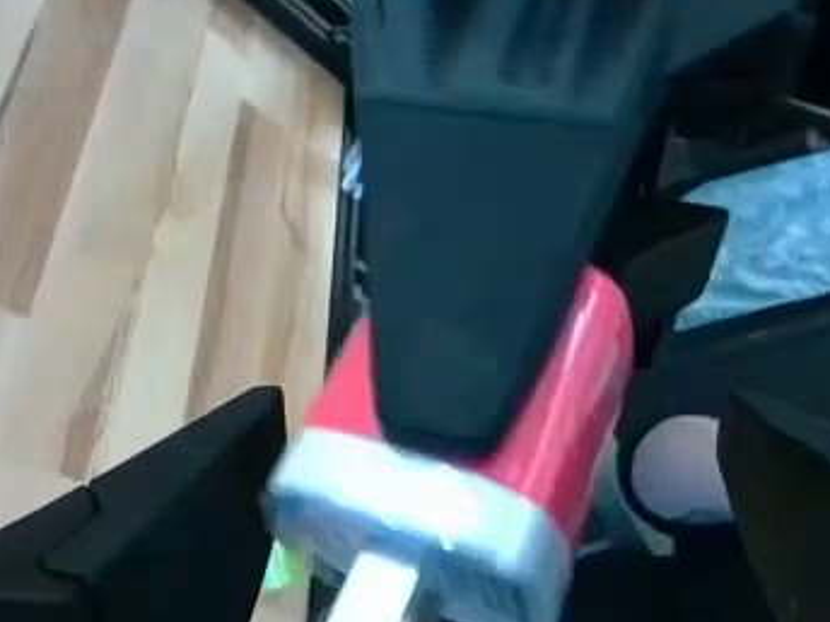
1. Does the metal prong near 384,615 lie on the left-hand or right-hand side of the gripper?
Left, as far as I can tell.
